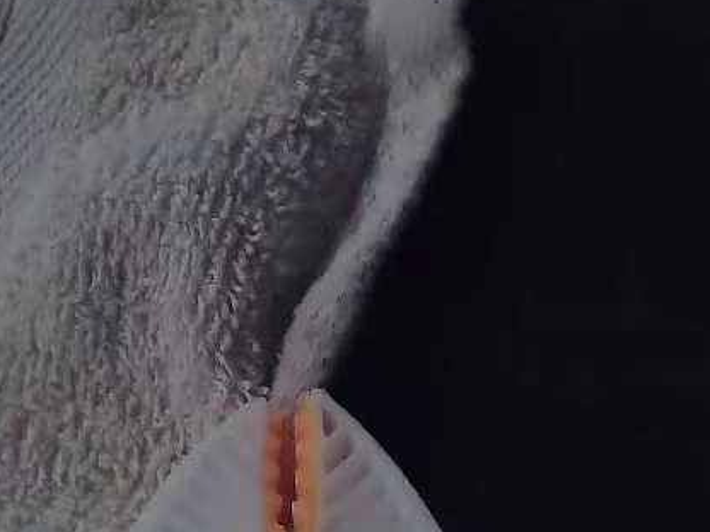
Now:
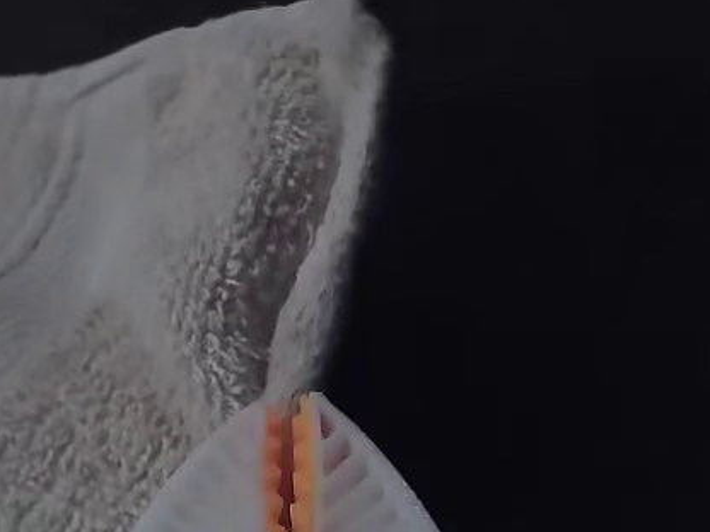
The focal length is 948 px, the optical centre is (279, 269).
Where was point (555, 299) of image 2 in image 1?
[526, 451]
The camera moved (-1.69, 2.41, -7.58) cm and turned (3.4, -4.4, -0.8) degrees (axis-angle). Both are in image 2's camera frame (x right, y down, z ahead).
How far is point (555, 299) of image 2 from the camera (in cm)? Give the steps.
In image 1: (526, 451)
Lens distortion: too large to triangulate
Depth: about 18.6 cm
